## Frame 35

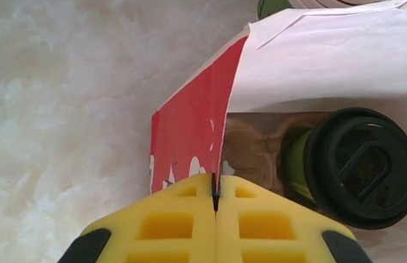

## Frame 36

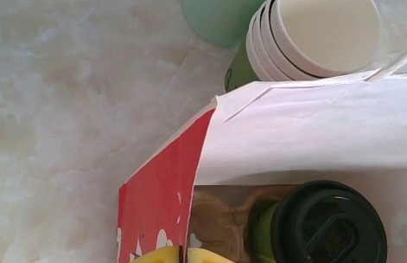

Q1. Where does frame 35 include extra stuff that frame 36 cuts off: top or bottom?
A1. bottom

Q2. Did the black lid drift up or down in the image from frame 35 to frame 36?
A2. down

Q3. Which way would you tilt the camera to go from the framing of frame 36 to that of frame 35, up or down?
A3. down

